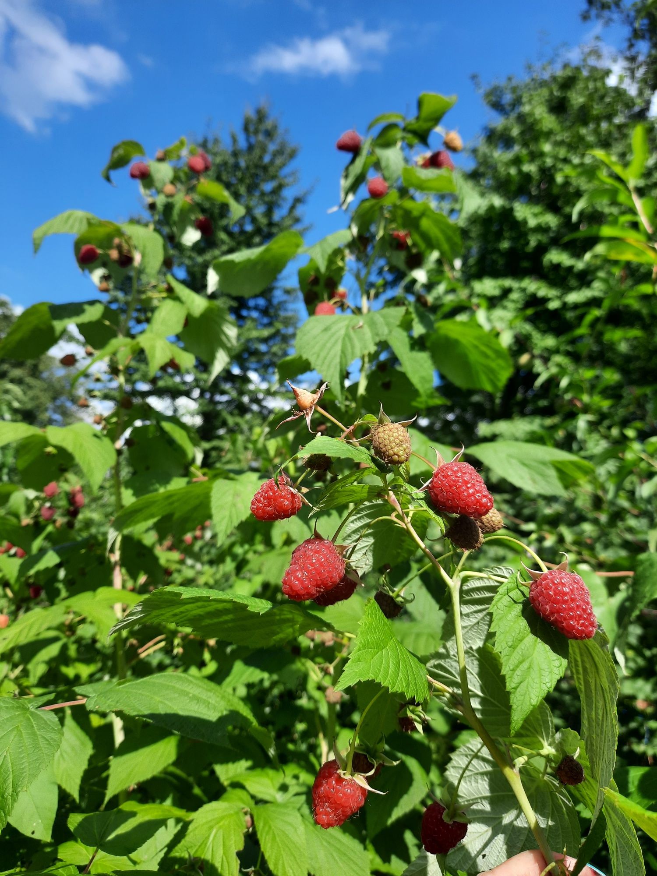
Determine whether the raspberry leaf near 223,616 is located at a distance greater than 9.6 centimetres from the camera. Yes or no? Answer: yes
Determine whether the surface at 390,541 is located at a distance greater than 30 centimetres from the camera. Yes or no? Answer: no
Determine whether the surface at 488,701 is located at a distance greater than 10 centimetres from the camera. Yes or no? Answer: yes
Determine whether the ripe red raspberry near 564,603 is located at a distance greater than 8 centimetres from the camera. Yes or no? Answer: yes
